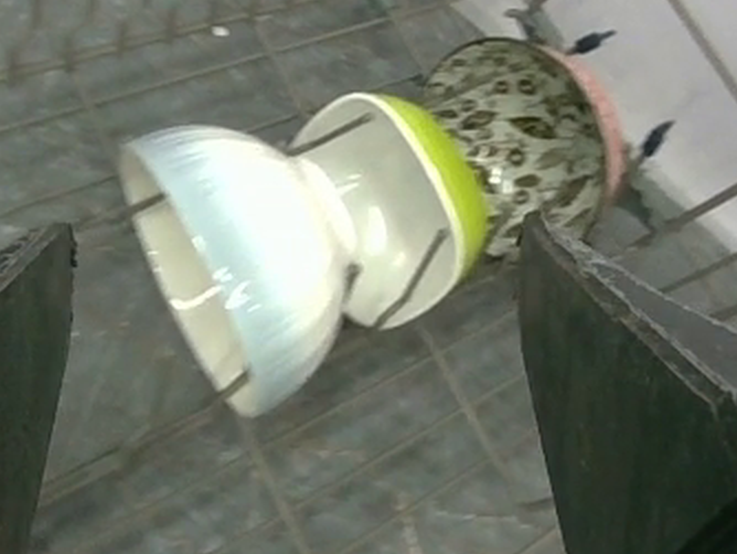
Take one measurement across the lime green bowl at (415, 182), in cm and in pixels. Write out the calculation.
Real size: about 10.0 cm
Edge pixels: (359, 92), (432, 305)
Size in pixels = sqrt((432 - 359)^2 + (305 - 92)^2) = 225 px
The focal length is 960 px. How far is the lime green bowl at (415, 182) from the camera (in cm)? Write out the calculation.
Distance from the camera = focal length * real size / size in pixels = 960 * 10.0 / 225 = 42.7 cm
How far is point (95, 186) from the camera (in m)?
0.489
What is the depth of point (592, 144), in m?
0.458
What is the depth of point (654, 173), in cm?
65.7
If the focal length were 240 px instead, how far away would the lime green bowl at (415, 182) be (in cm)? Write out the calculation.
Distance from the camera = focal length * real size / size in pixels = 240 * 10.0 / 225 = 10.7 cm
